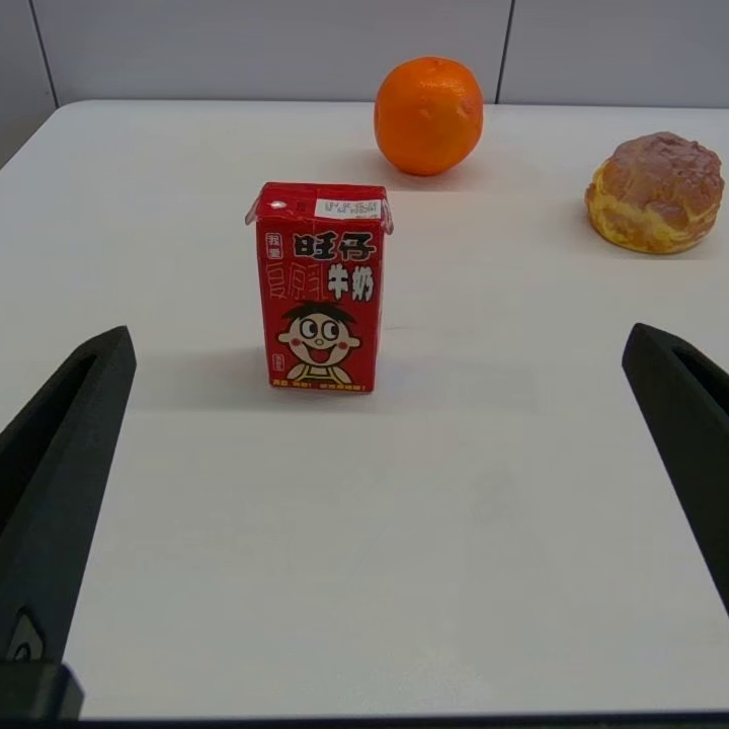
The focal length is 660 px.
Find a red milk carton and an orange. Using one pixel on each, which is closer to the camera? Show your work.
Red milk carton: pixel (322, 221), depth ≈ 24.4 cm
Orange: pixel (430, 94), depth ≈ 42.3 cm
Compare the depths: 24.4 < 42.3
Closer: red milk carton
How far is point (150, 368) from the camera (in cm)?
31.0
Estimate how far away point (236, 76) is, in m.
0.58
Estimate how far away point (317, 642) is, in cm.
20.8
